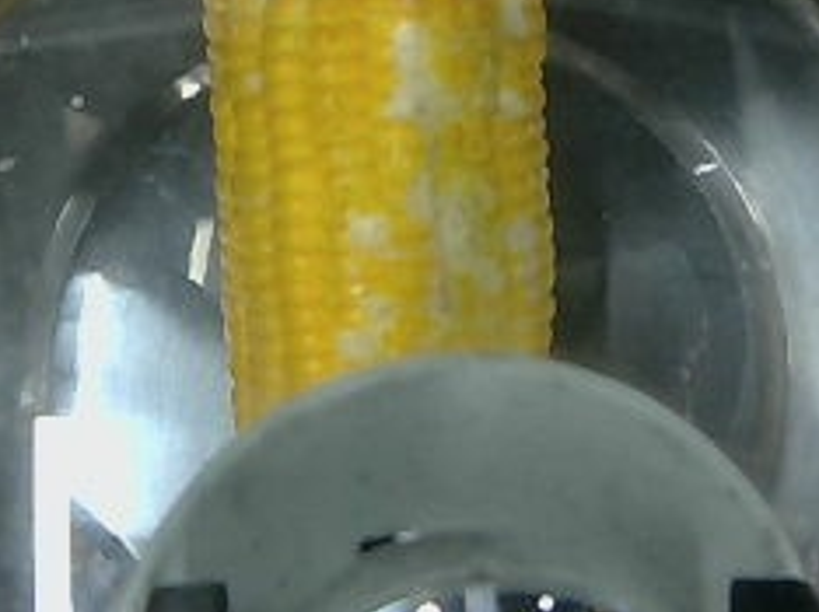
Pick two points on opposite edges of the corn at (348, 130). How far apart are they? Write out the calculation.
Real span ≈ 4.9 cm
Edges: (216, 137), (548, 121)
Span in the image = √((548 - 216)² + (137 - 121)²) = 332 px
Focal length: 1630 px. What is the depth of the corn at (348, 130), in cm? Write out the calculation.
Distance = focal length · real span / span in the image = 1630 · 4.9 / 332 = 24.1 cm
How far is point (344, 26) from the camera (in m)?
0.23
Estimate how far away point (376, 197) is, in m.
0.23
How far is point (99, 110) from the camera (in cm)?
24.1
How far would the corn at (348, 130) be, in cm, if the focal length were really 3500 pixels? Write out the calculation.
Distance = focal length · real span / span in the image = 3500 · 4.9 / 332 = 51.7 cm
